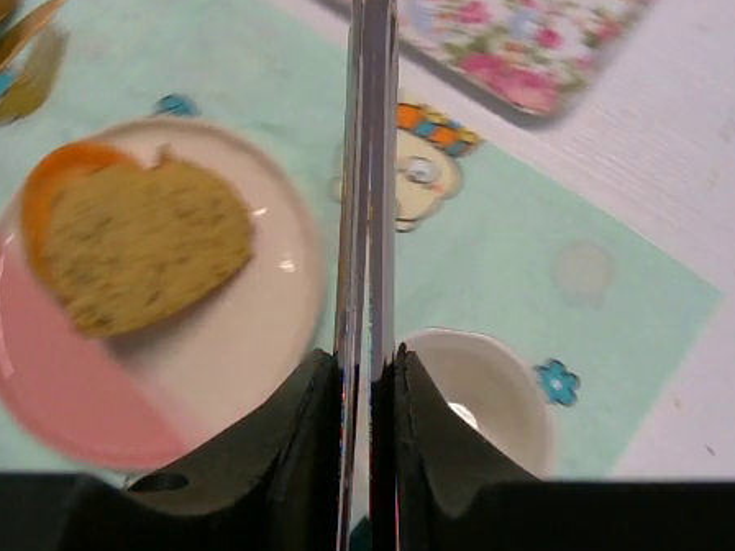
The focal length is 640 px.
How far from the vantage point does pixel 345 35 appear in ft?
1.361

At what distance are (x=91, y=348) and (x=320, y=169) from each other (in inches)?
6.71

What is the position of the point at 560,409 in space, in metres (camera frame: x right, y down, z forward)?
(0.106, 0.073, 0.345)

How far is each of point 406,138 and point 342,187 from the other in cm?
5.0

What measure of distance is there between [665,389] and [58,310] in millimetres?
350

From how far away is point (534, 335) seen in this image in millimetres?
357

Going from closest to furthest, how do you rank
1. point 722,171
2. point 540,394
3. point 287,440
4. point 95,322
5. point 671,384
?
point 287,440
point 540,394
point 95,322
point 671,384
point 722,171

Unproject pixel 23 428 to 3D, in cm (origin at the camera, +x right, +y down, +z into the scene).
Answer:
(-19.8, 8.8, 37.2)

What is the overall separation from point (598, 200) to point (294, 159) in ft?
0.600

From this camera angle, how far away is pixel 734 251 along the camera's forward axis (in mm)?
358

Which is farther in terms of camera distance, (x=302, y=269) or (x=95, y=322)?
(x=302, y=269)

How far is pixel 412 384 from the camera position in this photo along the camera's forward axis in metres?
0.118

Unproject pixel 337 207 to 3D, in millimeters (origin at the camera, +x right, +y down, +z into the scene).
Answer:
(-18, -40, 386)

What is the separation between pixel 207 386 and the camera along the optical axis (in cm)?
36.3

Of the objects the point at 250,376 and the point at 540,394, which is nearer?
the point at 540,394

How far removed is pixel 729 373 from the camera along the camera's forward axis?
0.342m

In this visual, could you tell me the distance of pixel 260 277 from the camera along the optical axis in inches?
14.80

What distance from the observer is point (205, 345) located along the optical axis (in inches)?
14.54

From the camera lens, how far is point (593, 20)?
15.67 inches

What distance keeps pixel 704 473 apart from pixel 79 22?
47.3 cm

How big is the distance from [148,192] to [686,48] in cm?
33.1

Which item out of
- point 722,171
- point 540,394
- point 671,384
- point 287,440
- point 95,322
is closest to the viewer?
point 287,440
